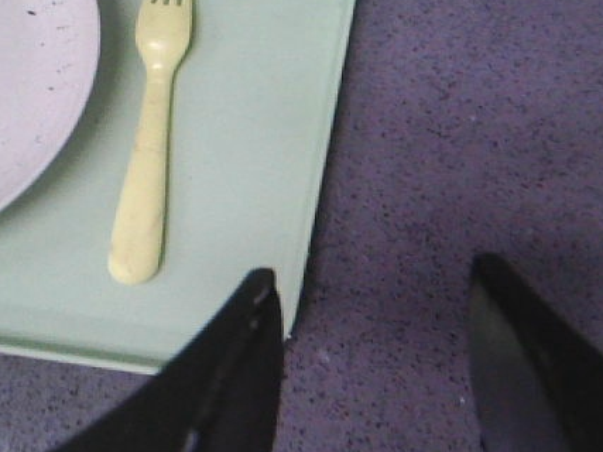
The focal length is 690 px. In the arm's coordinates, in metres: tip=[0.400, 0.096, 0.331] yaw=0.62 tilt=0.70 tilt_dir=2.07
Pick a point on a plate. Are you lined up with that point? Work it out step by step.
Plate: pixel (10, 16)
Going straight down, the gripper lands at: (338, 348)
Error right in the picture ≈ -0.159 m
Error up in the picture ≈ 0.155 m
Picture right, in the arm's axes = (cos(yaw), sin(yaw)) = (cos(0.62), sin(0.62)) = (0.814, 0.581)
Picture up, in the arm's axes = (-sin(yaw), cos(yaw)) = (-0.581, 0.814)
Move = error right · picture right + error up · picture up = -0.159 · (0.814, 0.581) + 0.155 · (-0.581, 0.814) = (-0.219, 0.034) m
Target = tip + move = (0.400, 0.096) + (-0.219, 0.034) = (0.181, 0.130) m
Distance to move = √((-0.219)² + 0.034²) = 0.222 m
Lined up (within 0.02 m)? 0.222 ≥ 0.02, so no
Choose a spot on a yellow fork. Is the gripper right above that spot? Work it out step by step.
Yellow fork: pixel (164, 19)
Going straight down, the gripper lands at: (338, 348)
Error right in the picture ≈ -0.087 m
Error up in the picture ≈ 0.158 m
Picture right, in the arm's axes = (cos(yaw), sin(yaw)) = (cos(0.62), sin(0.62)) = (0.814, 0.581)
Picture up, in the arm's axes = (-sin(yaw), cos(yaw)) = (-0.581, 0.814)
Move = error right · picture right + error up · picture up = -0.087 · (0.814, 0.581) + 0.158 · (-0.581, 0.814) = (-0.163, 0.078) m
Target = tip + move = (0.400, 0.096) + (-0.163, 0.078) = (0.237, 0.174) m
Distance to move = √((-0.163)² + 0.078²) = 0.181 m
Lined up (within 0.02 m)? 0.181 ≥ 0.02, so no
